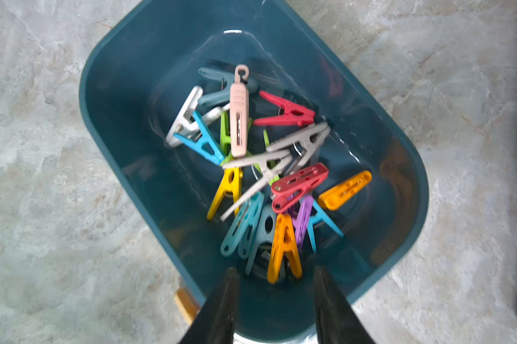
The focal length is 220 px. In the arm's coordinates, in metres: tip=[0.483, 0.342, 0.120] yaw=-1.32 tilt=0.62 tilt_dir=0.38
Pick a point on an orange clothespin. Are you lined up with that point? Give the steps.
Orange clothespin: at (284, 244)
Going straight down, the gripper lands at: (279, 239)
Offset right in the picture: about 0.004 m
Offset up in the picture: about -0.004 m
Picture right, in the arm's axes = (cos(yaw), sin(yaw)) = (cos(-1.32), sin(-1.32)) = (0.248, -0.969)
Picture up, in the arm's axes = (-sin(yaw), cos(yaw)) = (0.969, 0.248)
Move = offset right * picture right + offset up * picture up = 0.004 * (0.248, -0.969) + (-0.004) * (0.969, 0.248) = (-0.003, -0.005) m
Target = tip + move = (0.483, 0.342) + (-0.003, -0.005) = (0.480, 0.337) m
Length of the move = sqrt((-0.003)^2 + (-0.005)^2) = 0.006 m
Lined up (within 0.02 m)? 0.006 < 0.02, so yes
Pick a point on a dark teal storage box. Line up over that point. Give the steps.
Dark teal storage box: at (214, 18)
Going straight down, the gripper lands at: (279, 239)
Offset right in the picture: about -0.061 m
Offset up in the picture: about 0.188 m
Picture right, in the arm's axes = (cos(yaw), sin(yaw)) = (cos(-1.32), sin(-1.32)) = (0.248, -0.969)
Picture up, in the arm's axes = (-sin(yaw), cos(yaw)) = (0.969, 0.248)
Move = offset right * picture right + offset up * picture up = -0.061 * (0.248, -0.969) + 0.188 * (0.969, 0.248) = (0.167, 0.106) m
Target = tip + move = (0.483, 0.342) + (0.167, 0.106) = (0.650, 0.448) m
Length of the move = sqrt(0.167^2 + 0.106^2) = 0.198 m
Already lined up (within 0.02 m)? 0.198 >= 0.02, so no
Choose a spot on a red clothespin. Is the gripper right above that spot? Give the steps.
Red clothespin: at (295, 185)
Going straight down, the gripper lands at: (279, 239)
Offset right in the picture: about 0.013 m
Offset up in the picture: about 0.040 m
Picture right, in the arm's axes = (cos(yaw), sin(yaw)) = (cos(-1.32), sin(-1.32)) = (0.248, -0.969)
Picture up, in the arm's axes = (-sin(yaw), cos(yaw)) = (0.969, 0.248)
Move = offset right * picture right + offset up * picture up = 0.013 * (0.248, -0.969) + 0.040 * (0.969, 0.248) = (0.042, -0.003) m
Target = tip + move = (0.483, 0.342) + (0.042, -0.003) = (0.525, 0.339) m
Length of the move = sqrt(0.042^2 + (-0.003)^2) = 0.042 m
Lined up (within 0.02 m)? 0.042 >= 0.02, so no
